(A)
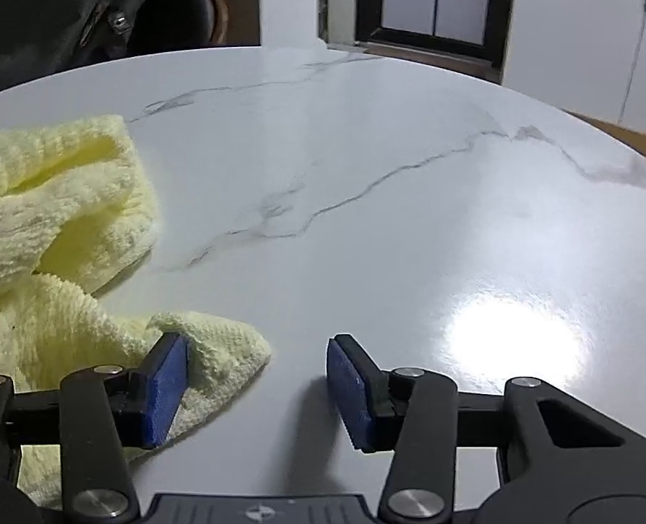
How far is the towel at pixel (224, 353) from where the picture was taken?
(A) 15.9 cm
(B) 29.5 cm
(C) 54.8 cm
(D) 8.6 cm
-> (A)
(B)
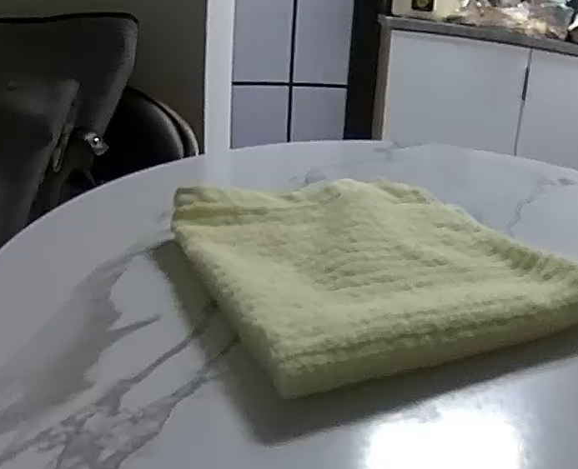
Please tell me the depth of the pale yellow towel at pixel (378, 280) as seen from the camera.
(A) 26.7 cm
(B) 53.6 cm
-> (A)
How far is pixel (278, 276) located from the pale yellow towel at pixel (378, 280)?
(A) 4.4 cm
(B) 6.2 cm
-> (A)
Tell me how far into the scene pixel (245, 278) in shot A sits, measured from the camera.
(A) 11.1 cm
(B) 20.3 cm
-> (B)
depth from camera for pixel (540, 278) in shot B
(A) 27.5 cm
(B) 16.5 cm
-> (A)
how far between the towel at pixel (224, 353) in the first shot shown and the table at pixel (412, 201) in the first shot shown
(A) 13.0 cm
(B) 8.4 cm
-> (A)
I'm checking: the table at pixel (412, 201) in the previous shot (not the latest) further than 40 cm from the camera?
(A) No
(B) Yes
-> (A)
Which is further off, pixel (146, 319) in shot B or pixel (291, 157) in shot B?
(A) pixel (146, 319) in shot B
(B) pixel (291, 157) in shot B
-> (B)
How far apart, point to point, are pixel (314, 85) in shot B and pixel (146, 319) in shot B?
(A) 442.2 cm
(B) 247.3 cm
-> (B)
